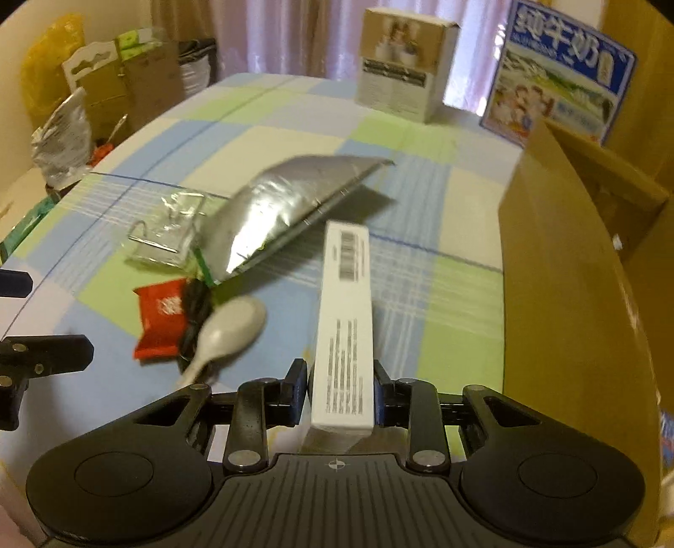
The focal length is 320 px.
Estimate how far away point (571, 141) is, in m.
0.219
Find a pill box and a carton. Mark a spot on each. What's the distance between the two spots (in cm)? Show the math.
Pill box: pixel (346, 321), depth ~ 12.7 cm
Carton: pixel (565, 270), depth ~ 14.6 cm
Gap in the image plane ~ 13.0 cm
Depth gap = 14.6 - 12.7 = 1.9 cm
Total distance = sqrt(gap in the image plane**2 + depth gap**2) = sqrt(13.0**2 + 1.9**2) = 13.1 cm
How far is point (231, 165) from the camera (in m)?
0.342
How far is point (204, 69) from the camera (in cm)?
111.9
